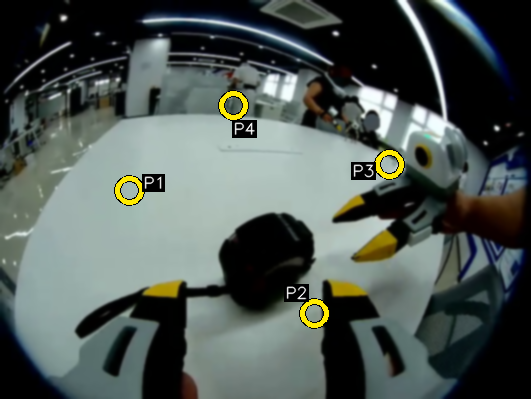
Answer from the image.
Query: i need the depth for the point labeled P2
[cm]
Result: Roughly 16.1 cm.
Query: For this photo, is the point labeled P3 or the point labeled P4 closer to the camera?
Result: The point labeled P3.
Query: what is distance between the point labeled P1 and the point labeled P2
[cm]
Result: Roughly 34.7 cm.
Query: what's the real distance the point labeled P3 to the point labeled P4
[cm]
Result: Roughly 231.5 cm.
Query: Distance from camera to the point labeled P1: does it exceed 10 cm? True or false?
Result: True.
